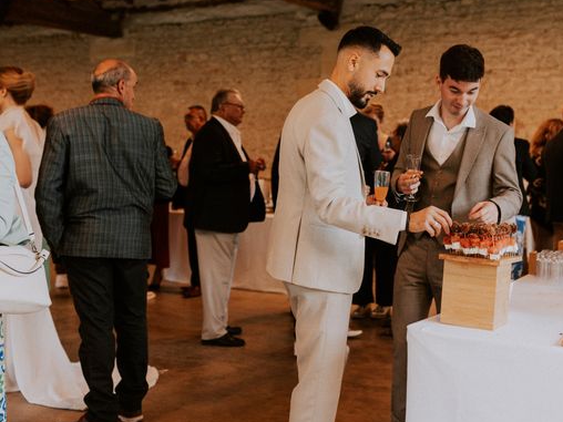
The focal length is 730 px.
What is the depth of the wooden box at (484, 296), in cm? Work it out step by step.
Edges: (441, 292), (511, 291)
Physical size ≈ 21.1 cm
Size in pixels = √((511 - 441)² + (292 - 291)²) = 70 px
Depth = focal length · physical size / size in pixels = 730 · 21.1 / 70 = 220.0 cm
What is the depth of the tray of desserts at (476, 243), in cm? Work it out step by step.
Edges: (442, 241), (517, 241)
Physical size ≈ 22.5 cm
Size in pixels = 517 - 442 = 75 px
Depth = focal length · physical size / size in pixels = 730 · 22.5 / 75 = 219.0 cm
